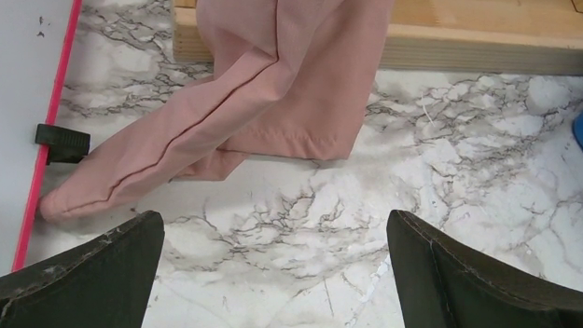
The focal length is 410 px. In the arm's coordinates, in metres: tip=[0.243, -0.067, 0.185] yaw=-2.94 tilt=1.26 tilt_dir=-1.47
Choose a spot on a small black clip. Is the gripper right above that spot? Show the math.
Small black clip: at (66, 141)
Spot straight below the gripper: (219, 274)
Error right in the image ≈ -0.109 m
Error up in the image ≈ 0.075 m
Image right, in the arm's axes = (cos(yaw), sin(yaw)) = (cos(-2.94), sin(-2.94)) = (-0.980, -0.200)
Image up, in the arm's axes = (-sin(yaw), cos(yaw)) = (0.200, -0.980)
Move = error right · image right + error up · image up = -0.109 · (-0.980, -0.200) + 0.075 · (0.200, -0.980) = (0.122, -0.052) m
New position = tip + move = (0.243, -0.067) + (0.122, -0.052) = (0.365, -0.119) m
Distance to move = √(0.122² + (-0.052)²) = 0.133 m
Lined up (within 0.02 m)? 0.133 ≥ 0.02, so no
